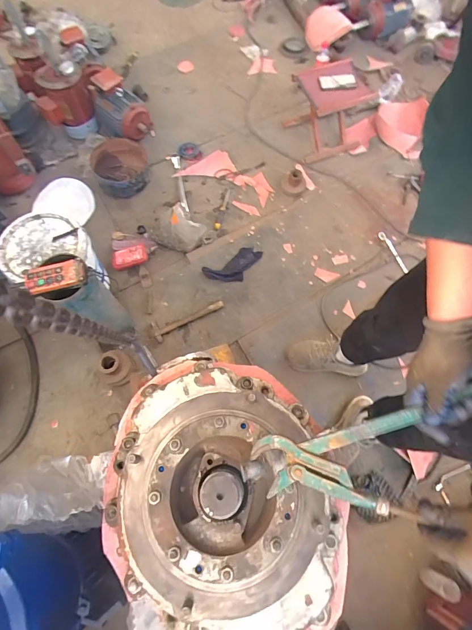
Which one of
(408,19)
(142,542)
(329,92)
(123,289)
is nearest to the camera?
(142,542)

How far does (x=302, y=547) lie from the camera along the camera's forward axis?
21.66 inches

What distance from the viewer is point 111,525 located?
623mm

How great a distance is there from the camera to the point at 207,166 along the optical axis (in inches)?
63.08

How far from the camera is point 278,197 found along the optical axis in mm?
1600

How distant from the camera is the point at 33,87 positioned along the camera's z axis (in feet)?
5.032

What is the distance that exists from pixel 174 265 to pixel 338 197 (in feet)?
2.657

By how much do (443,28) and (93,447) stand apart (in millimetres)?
2758

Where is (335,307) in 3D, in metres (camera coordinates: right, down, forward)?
(0.402, -0.031, 1.399)

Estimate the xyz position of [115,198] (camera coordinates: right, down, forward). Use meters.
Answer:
(-0.531, -0.514, 1.527)

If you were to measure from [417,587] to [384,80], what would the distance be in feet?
7.600

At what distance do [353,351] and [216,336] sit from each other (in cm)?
50.6

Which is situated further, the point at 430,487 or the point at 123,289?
the point at 123,289

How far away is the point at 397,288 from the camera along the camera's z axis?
2.437 ft

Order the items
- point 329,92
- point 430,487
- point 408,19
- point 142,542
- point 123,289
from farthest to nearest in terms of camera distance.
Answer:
point 408,19 > point 329,92 > point 123,289 > point 430,487 > point 142,542

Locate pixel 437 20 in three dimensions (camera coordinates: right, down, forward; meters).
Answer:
(1.181, -1.728, 2.036)

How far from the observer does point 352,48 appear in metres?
1.937

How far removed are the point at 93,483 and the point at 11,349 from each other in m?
0.891

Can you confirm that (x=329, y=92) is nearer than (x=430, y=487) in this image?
No

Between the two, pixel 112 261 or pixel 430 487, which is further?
pixel 112 261

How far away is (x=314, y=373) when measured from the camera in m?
1.281

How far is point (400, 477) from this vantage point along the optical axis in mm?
1167

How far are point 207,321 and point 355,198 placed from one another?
88.8 centimetres
